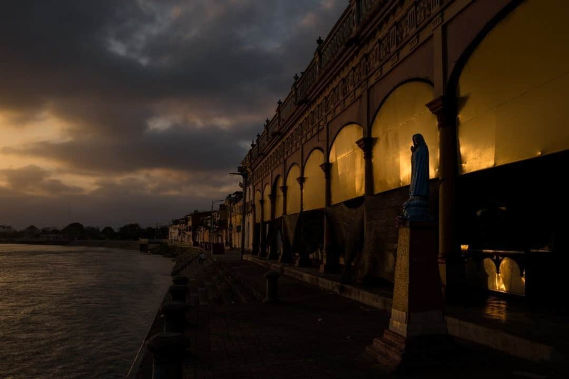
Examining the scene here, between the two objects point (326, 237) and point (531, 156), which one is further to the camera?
point (326, 237)

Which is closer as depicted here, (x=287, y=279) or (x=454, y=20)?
(x=454, y=20)

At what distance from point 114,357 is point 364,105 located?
1075cm

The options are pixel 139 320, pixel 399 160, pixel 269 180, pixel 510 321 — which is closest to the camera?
pixel 510 321

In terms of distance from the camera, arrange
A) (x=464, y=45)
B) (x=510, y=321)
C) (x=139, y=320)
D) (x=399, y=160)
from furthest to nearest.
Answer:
(x=139, y=320)
(x=399, y=160)
(x=464, y=45)
(x=510, y=321)

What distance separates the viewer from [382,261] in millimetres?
10414

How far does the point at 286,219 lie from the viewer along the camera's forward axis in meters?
21.5

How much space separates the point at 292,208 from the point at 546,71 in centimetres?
1808

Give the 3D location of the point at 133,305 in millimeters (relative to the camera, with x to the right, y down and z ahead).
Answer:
(-6867, 5285, 18266)

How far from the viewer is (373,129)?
44.7 ft

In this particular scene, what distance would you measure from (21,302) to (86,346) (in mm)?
12112

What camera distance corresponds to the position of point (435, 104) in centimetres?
950

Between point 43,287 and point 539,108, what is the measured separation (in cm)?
2965

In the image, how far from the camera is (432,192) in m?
9.65

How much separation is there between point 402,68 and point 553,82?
521 centimetres

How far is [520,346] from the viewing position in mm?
5734

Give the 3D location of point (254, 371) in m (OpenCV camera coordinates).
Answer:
(-0.41, 2.49, 5.48)

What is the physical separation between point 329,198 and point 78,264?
47500 mm

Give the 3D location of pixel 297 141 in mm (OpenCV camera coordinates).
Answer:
(753, -2783, 23438)

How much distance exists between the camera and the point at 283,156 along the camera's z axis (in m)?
27.0

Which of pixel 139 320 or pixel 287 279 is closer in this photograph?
pixel 139 320

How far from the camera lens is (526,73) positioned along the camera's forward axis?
7383 millimetres

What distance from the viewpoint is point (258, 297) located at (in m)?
12.8
